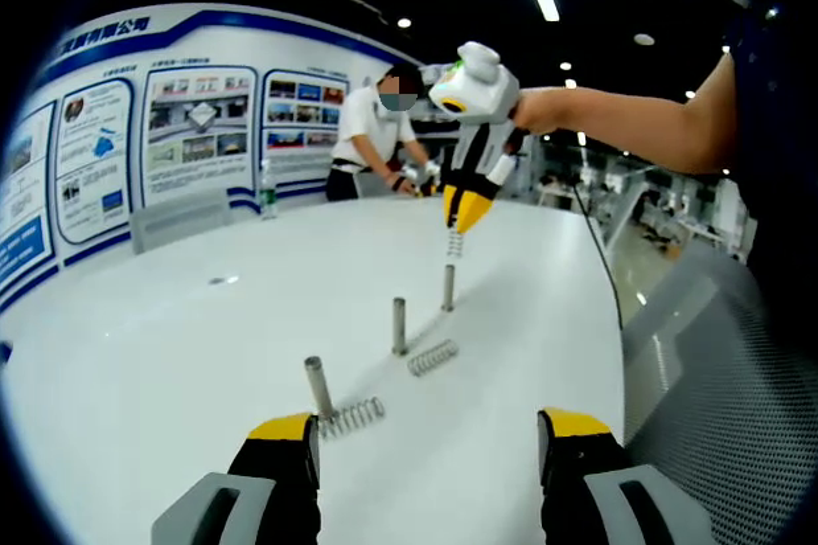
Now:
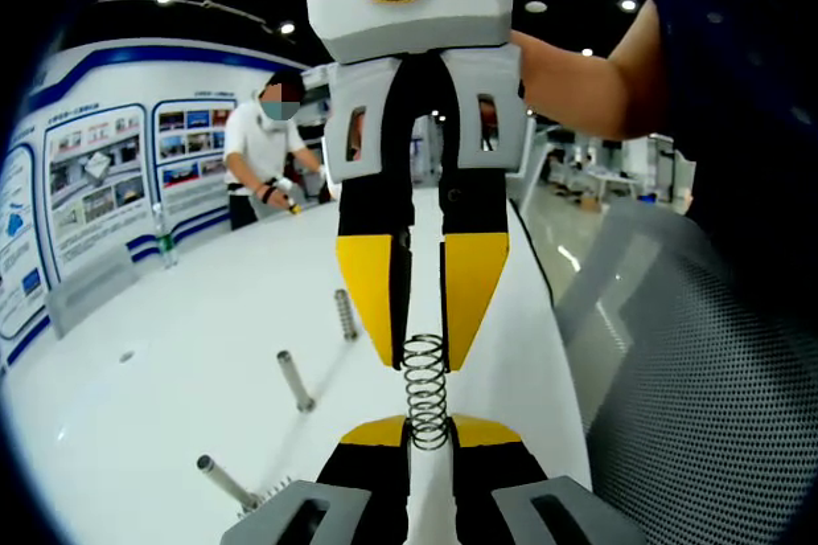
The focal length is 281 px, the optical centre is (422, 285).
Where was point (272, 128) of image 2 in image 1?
[387, 118]
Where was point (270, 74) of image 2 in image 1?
[387, 65]
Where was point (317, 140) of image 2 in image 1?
[427, 136]
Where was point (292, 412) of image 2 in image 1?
[387, 351]
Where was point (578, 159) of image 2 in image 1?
[671, 205]
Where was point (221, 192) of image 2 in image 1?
[324, 164]
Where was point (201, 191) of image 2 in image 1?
[303, 159]
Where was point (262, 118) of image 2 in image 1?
[378, 106]
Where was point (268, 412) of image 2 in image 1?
[363, 349]
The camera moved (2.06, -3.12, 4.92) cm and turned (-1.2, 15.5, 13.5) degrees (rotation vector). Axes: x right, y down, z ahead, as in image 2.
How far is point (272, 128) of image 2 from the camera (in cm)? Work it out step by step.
Same point in image 1: (387, 118)
Lens distortion: too large to triangulate
Depth by eye ≈ 112.9 cm
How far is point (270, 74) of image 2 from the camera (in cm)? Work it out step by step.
Same point in image 1: (387, 65)
Lens distortion: too large to triangulate
Depth by eye ≈ 205.4 cm
